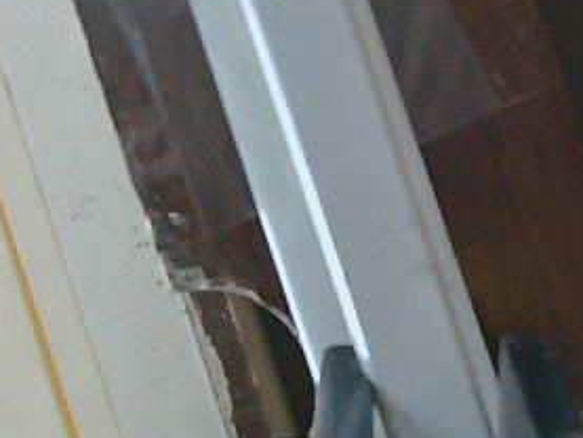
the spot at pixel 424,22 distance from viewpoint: 0.170m
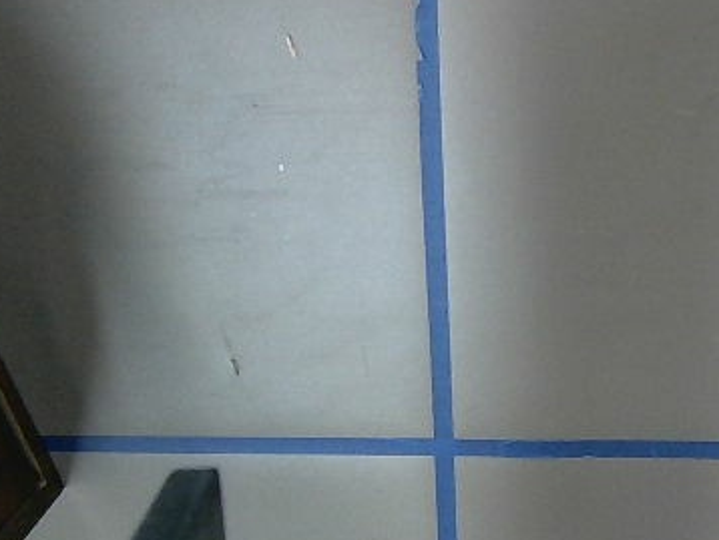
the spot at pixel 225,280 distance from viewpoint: 0.448m
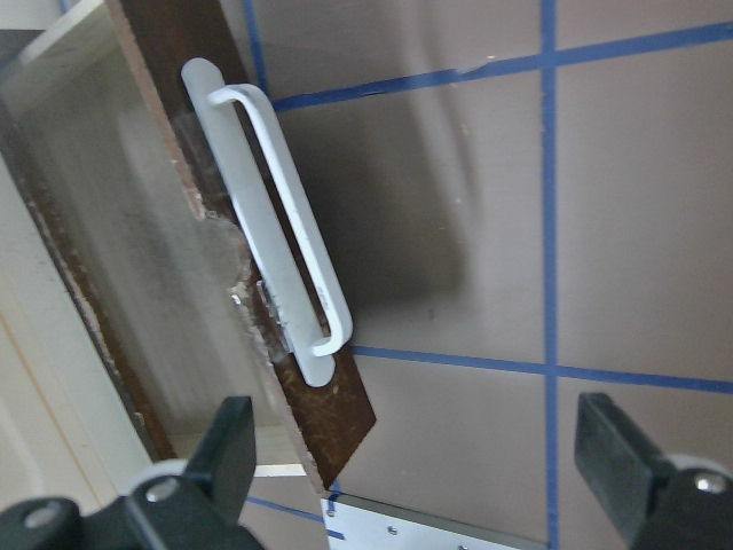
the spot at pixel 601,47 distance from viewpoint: 0.334m
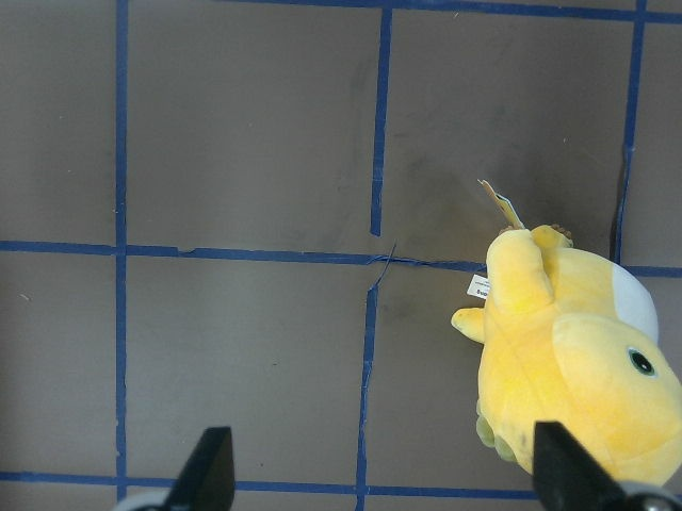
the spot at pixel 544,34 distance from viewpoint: 0.453m
